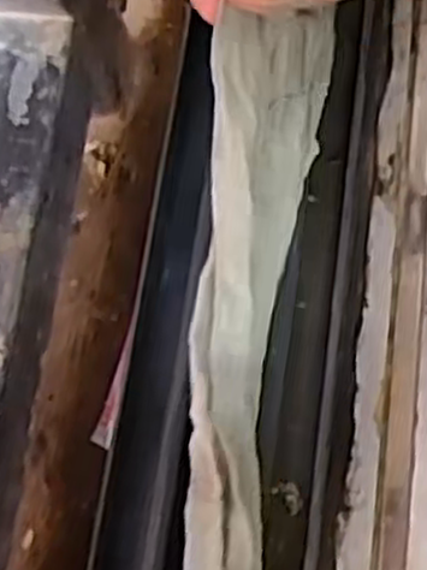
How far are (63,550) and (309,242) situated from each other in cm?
15.0

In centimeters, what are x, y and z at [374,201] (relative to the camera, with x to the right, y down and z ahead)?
(7.3, -3.8, 41.5)

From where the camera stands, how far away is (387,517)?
382 millimetres

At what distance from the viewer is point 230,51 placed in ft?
1.013

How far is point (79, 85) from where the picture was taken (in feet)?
1.224

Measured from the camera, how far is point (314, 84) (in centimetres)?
34.0

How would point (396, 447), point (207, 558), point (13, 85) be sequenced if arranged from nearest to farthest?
point (207, 558) → point (13, 85) → point (396, 447)

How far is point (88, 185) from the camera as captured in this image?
0.443 m

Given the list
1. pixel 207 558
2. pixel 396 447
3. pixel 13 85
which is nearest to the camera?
pixel 207 558

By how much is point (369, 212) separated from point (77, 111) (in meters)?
0.135

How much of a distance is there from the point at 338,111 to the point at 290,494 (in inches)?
6.18

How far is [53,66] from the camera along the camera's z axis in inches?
14.15

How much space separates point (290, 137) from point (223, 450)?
0.375 feet

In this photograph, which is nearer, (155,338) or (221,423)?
(221,423)

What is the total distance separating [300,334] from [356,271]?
6.4cm

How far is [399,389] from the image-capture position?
1.291 feet

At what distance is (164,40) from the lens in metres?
0.436

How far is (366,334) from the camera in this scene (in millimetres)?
398

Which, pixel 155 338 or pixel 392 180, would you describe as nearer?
pixel 155 338

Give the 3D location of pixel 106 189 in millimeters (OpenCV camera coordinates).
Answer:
(-47, -43, 419)

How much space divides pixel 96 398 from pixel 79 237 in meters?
0.084

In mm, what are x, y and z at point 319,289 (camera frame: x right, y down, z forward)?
(41, 2, 359)
